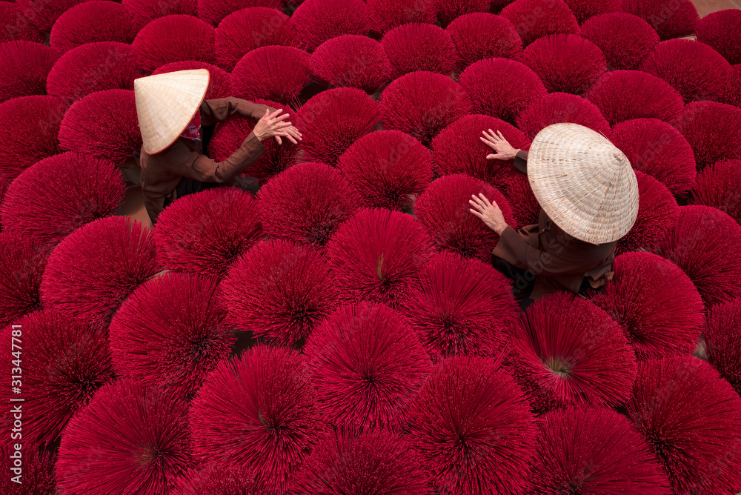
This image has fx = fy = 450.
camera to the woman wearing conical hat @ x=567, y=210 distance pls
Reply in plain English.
The depth is 4.5 ft.
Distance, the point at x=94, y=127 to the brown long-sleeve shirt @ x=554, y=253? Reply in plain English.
approx 6.0 ft
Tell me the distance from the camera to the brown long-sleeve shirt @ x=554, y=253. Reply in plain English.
Around 4.9 ft.
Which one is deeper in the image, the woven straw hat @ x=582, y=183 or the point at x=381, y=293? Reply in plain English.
That would be the point at x=381, y=293.
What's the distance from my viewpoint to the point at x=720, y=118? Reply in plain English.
6.8 ft.
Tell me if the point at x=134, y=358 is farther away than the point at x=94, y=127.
no
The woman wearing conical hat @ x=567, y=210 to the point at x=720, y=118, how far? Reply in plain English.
Close to 4.3 ft.
